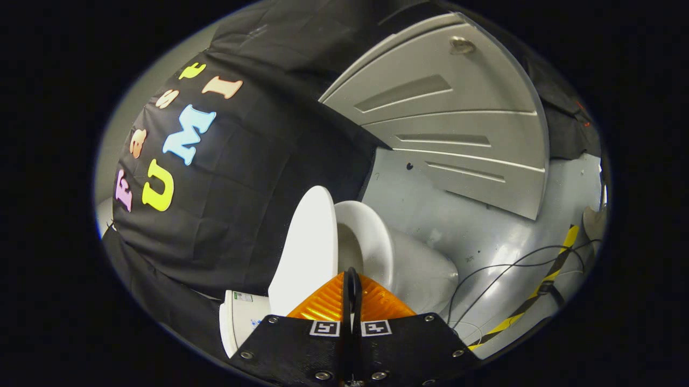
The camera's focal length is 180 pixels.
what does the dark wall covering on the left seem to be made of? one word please fabric
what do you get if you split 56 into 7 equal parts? each part would be 8.
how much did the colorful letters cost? can't tell from the photo
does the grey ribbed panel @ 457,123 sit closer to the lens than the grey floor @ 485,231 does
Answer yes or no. yes
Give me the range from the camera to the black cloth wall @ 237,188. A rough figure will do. 858 millimetres
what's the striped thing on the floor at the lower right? yellow and black tape
